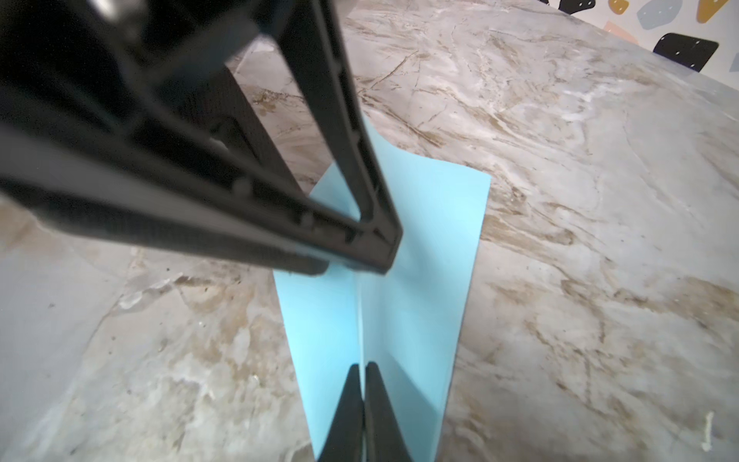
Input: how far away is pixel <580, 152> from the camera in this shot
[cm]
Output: 20.0 centimeters
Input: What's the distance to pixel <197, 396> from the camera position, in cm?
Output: 9.7 centimeters
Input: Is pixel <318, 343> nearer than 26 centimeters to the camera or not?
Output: yes
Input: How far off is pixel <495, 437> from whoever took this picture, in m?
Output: 0.099 meters
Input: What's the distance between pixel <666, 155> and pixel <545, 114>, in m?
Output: 0.097 meters
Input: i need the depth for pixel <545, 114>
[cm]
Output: 22.4 centimeters
